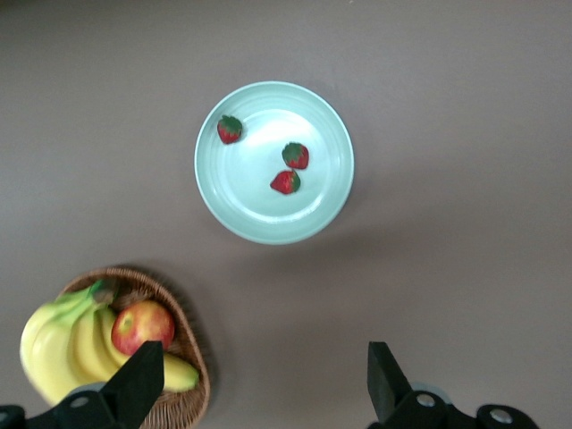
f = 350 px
point (180, 105) depth from viewpoint: 45 centimetres
deeper of point (62, 77) and point (374, 350): Point (62, 77)
lens-to-point (148, 39) distance: 43 centimetres
Euclidean point (62, 77)–point (542, 381): 78 centimetres
point (542, 381) camera distance: 49 centimetres
camera-to-point (327, 340) distance: 50 centimetres
